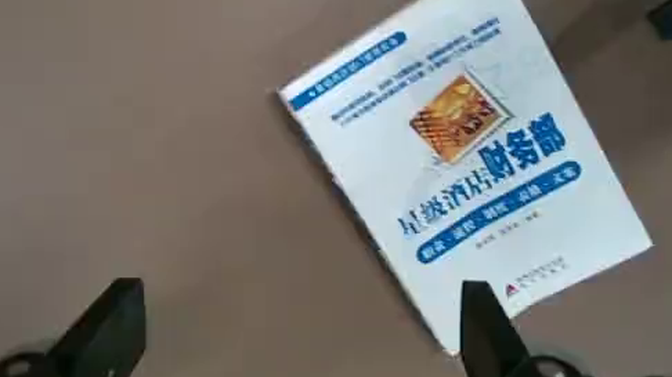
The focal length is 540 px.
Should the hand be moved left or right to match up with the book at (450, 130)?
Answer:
right
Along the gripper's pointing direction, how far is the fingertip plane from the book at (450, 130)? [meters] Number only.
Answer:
0.225
